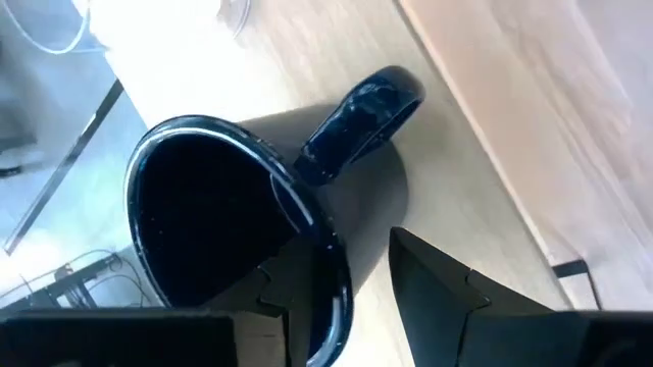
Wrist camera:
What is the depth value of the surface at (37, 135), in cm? 252.5
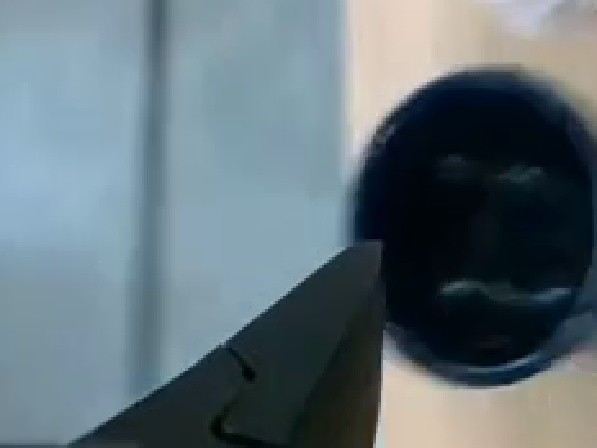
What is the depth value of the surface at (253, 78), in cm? 188.6
